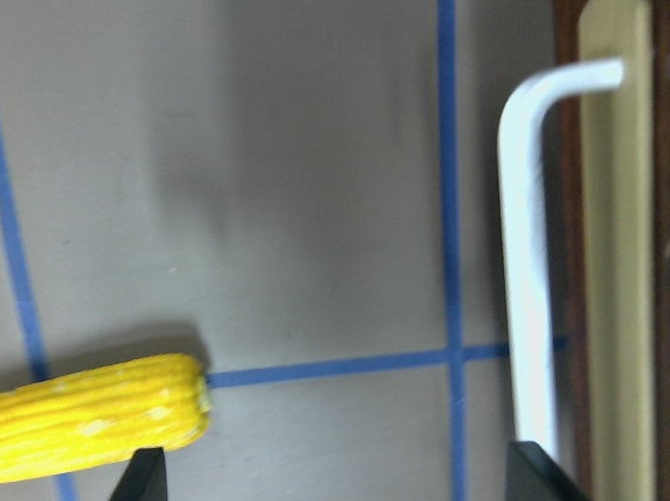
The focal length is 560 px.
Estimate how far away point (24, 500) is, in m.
0.328
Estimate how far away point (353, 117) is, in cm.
29.9
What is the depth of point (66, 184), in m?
0.291
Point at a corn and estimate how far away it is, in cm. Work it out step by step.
Pixel: (86, 419)
Edges: (41, 382), (61, 473)
Size in pixels = sqrt((61 - 41)^2 + (473 - 382)^2) = 93 px
True size ≈ 4.6 cm
Distance = focal length * true size / size in pixels = 560 * 4.6 / 93 = 27.7 cm
